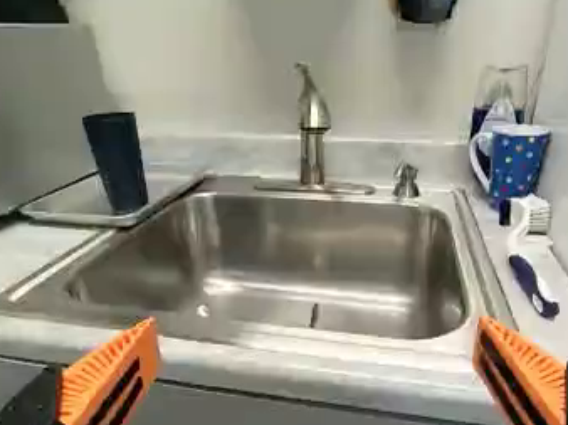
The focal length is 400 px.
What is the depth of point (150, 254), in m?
0.732
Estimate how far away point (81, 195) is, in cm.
78.6
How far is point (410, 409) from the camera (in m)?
0.382
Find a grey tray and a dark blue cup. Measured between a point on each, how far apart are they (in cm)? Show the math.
Grey tray: at (79, 204), depth: about 74.7 cm
Dark blue cup: at (113, 130), depth: about 69.3 cm
Offset across the image: about 15.1 cm
Depth offset = 74.7 - 69.3 = 5.4 cm
Distance = sqrt(offset across the image^2 + depth offset^2) = sqrt(15.1^2 + 5.4^2) = 16.0 cm
